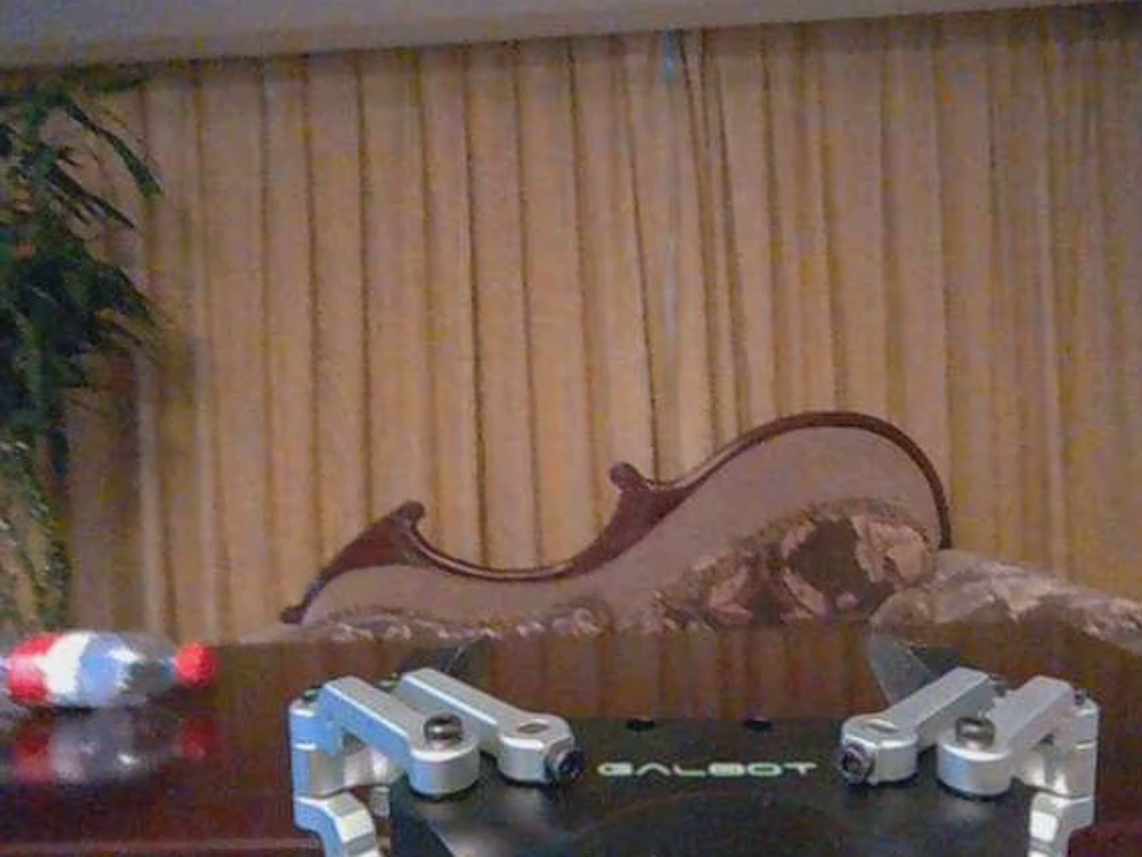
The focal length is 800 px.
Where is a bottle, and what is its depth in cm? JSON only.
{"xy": [74, 669], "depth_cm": 63.5}
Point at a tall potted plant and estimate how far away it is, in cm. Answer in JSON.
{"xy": [74, 309], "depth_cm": 200.6}
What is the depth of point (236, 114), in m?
2.535
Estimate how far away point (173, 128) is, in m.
2.540
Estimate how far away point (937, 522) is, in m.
1.943
